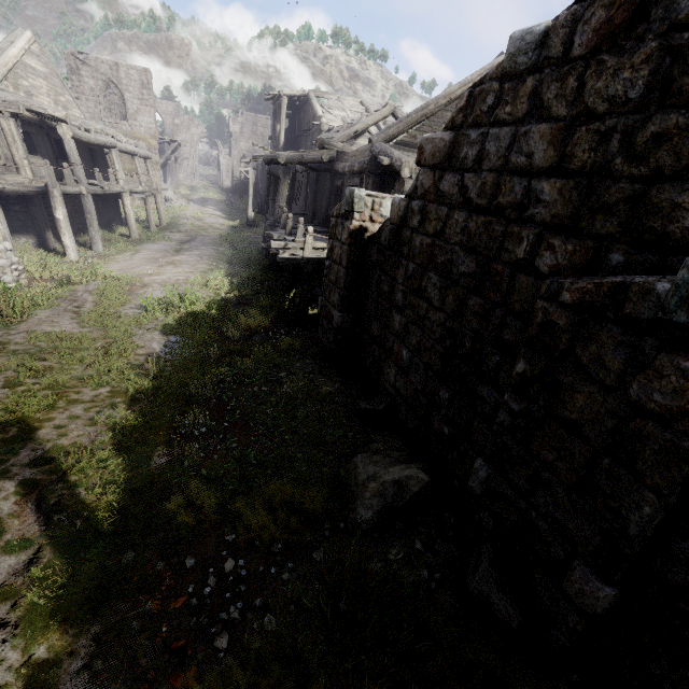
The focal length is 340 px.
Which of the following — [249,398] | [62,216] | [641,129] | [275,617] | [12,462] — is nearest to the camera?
[641,129]

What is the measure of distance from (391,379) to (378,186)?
25.0ft

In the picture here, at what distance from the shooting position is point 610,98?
254 centimetres

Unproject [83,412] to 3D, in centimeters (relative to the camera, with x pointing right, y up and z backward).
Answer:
(-382, -100, -504)

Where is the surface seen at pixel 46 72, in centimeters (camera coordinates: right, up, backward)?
(-1458, 1332, -1688)

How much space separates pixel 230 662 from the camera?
2.64m

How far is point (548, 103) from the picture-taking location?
2996mm

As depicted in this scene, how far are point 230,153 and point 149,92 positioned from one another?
25899 millimetres

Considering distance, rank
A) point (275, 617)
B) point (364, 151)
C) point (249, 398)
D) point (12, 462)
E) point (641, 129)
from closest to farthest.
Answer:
point (641, 129) < point (275, 617) < point (12, 462) < point (249, 398) < point (364, 151)

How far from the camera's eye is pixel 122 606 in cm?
295

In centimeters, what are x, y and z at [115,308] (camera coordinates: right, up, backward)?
(-592, 93, -891)

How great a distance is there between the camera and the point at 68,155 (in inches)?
570

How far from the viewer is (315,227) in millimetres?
15109

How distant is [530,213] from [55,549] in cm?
546

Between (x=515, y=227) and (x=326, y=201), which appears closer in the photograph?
(x=515, y=227)

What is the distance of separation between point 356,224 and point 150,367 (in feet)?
15.3

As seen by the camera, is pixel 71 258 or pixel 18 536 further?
pixel 71 258

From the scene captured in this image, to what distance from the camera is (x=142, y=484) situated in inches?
161

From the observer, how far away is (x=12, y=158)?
14.1 metres

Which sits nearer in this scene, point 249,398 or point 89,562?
point 89,562

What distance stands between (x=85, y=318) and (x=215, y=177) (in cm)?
6959

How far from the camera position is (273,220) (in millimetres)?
15125

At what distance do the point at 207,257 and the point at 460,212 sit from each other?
579 inches
